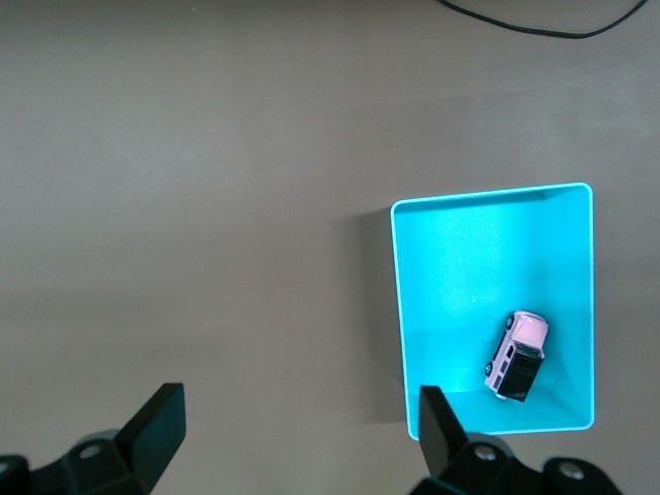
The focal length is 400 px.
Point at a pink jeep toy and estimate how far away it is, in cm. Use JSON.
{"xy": [512, 370], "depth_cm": 55.9}
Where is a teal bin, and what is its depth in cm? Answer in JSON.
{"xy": [480, 257], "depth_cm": 59.1}
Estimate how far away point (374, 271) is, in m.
0.60
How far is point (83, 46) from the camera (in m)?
0.57
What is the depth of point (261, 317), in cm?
61.8
